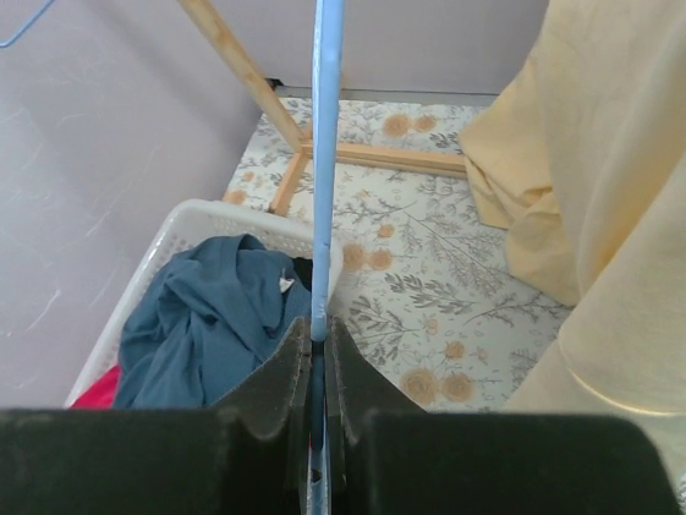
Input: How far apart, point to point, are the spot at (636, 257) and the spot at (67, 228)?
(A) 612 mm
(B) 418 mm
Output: (A) 612 mm
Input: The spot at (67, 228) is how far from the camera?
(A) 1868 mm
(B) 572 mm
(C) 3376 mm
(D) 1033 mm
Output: (B) 572 mm
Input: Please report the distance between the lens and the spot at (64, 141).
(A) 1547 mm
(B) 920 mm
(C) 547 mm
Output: (C) 547 mm
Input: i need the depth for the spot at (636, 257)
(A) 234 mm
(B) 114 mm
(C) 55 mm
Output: (B) 114 mm
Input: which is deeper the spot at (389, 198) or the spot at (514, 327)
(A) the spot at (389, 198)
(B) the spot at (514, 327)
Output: (A) the spot at (389, 198)
